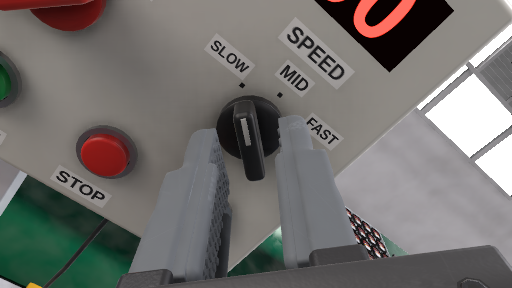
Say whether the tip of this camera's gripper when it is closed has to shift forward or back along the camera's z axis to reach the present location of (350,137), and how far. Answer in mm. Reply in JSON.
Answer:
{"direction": "forward", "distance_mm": 24}

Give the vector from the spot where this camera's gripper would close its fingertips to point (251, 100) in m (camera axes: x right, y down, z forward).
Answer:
(-0.001, -0.023, 0.009)

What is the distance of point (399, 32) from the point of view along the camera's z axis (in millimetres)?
153

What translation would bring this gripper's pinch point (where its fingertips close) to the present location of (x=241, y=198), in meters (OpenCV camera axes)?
(-0.006, 0.026, 0.042)

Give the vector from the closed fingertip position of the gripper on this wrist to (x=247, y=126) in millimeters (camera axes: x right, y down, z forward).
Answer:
(-2, -10, -5)

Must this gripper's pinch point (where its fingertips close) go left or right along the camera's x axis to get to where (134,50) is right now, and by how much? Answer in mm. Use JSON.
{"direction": "left", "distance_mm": 51}

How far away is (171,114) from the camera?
0.172m

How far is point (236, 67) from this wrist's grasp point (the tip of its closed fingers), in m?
0.038

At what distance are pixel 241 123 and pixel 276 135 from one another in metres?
0.026

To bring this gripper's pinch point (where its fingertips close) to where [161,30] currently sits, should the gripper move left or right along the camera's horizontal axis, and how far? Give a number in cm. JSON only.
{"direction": "left", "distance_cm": 3.8}

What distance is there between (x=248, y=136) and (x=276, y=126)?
2.1 centimetres

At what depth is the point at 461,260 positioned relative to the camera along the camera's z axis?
0.061 m

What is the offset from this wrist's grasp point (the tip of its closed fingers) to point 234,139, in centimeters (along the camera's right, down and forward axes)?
(-0.9, -0.5, 1.6)

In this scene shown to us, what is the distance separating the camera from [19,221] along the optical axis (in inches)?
17.52

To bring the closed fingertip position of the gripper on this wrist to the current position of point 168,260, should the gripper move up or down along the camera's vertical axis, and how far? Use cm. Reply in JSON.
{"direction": "down", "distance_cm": 2.4}

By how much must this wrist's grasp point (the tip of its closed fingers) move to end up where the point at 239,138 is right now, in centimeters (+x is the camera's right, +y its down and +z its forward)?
(-0.5, -0.6, -0.1)

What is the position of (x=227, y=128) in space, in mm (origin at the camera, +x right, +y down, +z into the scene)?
(-13, -7, 167)

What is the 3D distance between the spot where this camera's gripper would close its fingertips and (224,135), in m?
0.021

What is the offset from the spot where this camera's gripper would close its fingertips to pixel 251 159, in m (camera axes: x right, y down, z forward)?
(0.000, 0.003, 0.003)

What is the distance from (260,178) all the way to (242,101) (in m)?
0.035
